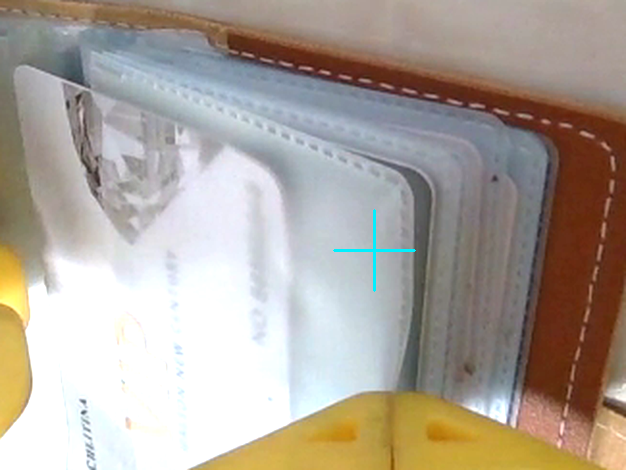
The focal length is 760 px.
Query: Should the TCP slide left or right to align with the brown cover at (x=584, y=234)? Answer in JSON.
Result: {"answer": "right"}
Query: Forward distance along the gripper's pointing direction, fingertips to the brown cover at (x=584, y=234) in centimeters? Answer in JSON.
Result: {"answer_cm": 0.6}
